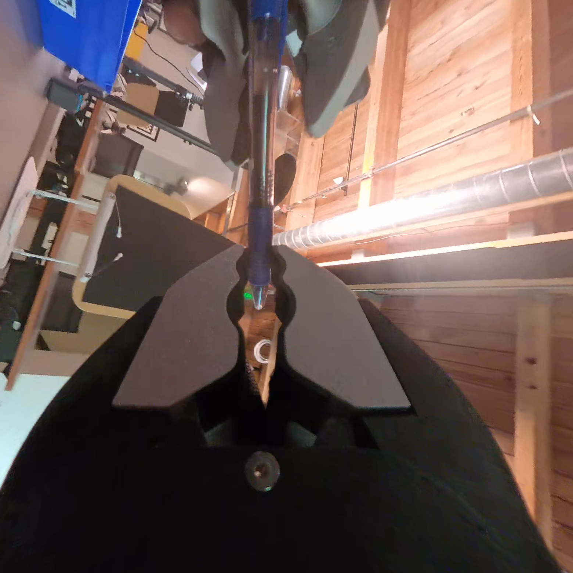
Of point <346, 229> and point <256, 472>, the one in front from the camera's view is point <256, 472>.
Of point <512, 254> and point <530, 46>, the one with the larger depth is point <530, 46>.
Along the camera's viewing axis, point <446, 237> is 2.70m out.
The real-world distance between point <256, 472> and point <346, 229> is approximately 2.62m.
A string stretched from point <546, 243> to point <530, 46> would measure 1.87m.
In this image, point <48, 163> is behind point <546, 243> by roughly 0.47m.
